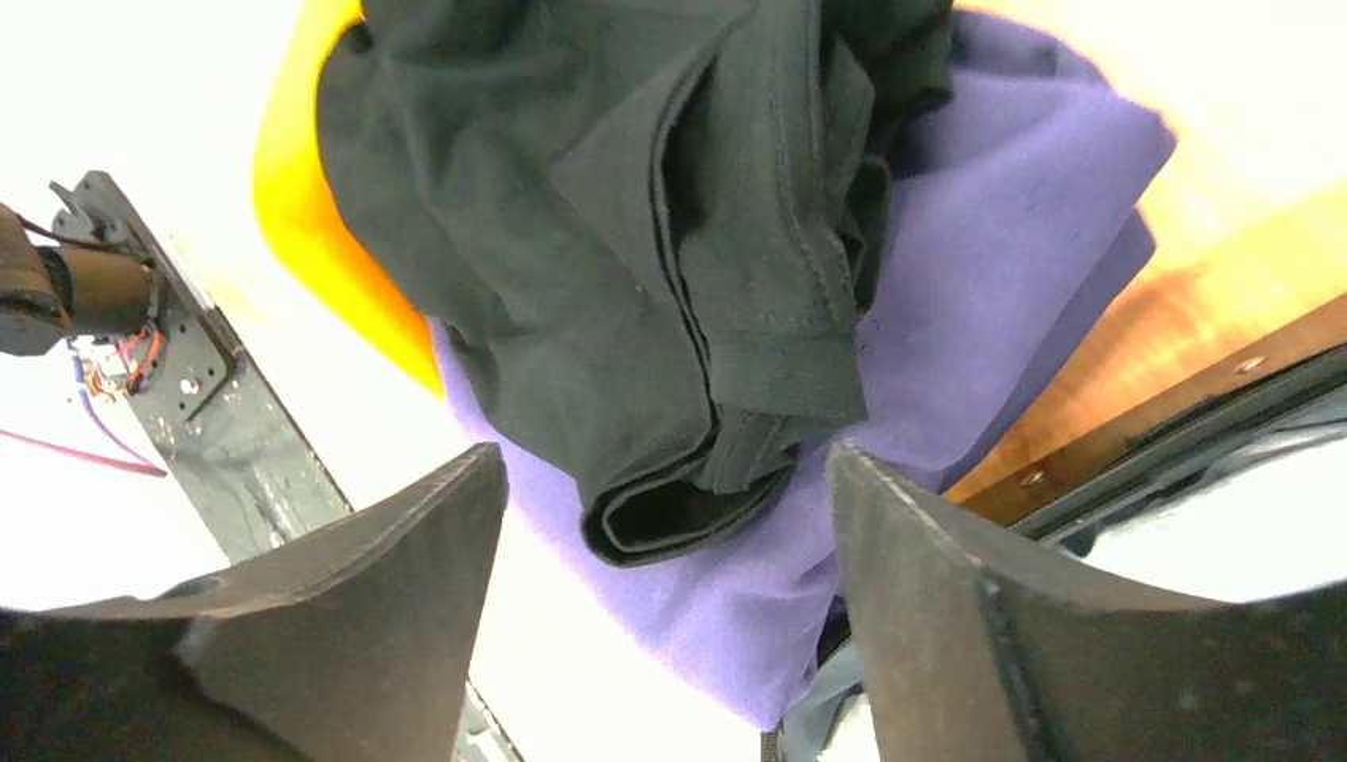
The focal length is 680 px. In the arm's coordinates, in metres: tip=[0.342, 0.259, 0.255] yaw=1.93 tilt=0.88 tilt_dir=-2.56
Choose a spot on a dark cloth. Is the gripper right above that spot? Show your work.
Dark cloth: pixel (625, 316)
Going straight down, the gripper lands at: (700, 431)
Offset right in the picture ≈ -0.039 m
Offset up in the picture ≈ 0.038 m
Picture right, in the arm's axes = (cos(yaw), sin(yaw)) = (cos(1.93), sin(1.93)) = (-0.352, 0.936)
Picture up, in the arm's axes = (-sin(yaw), cos(yaw)) = (-0.936, -0.352)
Move = offset right × picture right + offset up × picture up = -0.039 × (-0.352, 0.936) + 0.038 × (-0.936, -0.352) = (-0.022, -0.050) m
New position = tip + move = (0.342, 0.259) + (-0.022, -0.050) = (0.320, 0.209) m
Length of the move = √((-0.022)² + (-0.050)²) = 0.055 m
Lined up (within 0.02 m)? 0.055 ≥ 0.02, so no
